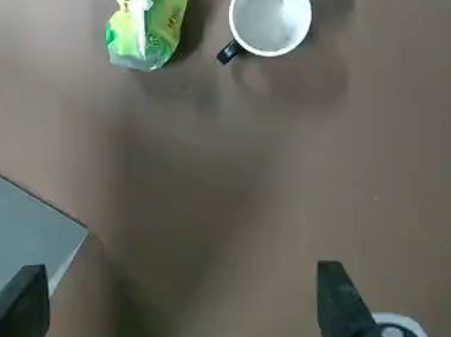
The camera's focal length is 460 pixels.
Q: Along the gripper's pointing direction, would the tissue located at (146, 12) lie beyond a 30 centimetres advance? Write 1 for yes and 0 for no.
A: 1
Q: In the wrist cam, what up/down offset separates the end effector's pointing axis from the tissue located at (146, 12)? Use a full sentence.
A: To line the gripper up with the tissue located at (146, 12) in its own frame, it must move 12.1 centimetres up.
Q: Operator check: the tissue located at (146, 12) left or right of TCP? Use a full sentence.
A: Aligning the TCP with the tissue located at (146, 12) requires a shift to the left.
